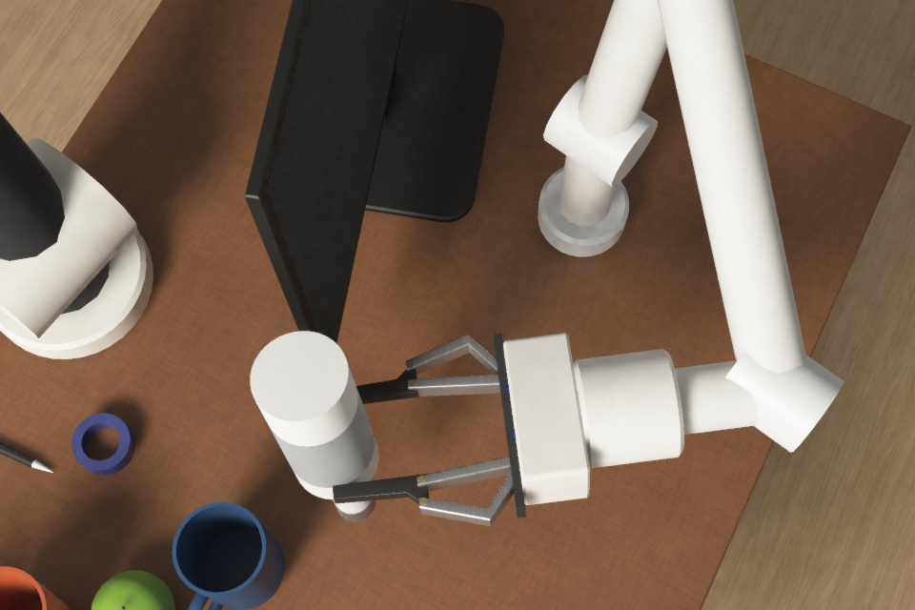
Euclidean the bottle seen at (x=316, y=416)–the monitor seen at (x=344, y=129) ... 22.6 centimetres
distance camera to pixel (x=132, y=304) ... 109.9 centimetres
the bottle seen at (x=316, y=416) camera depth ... 77.1 centimetres
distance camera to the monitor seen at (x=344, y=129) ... 89.7 centimetres
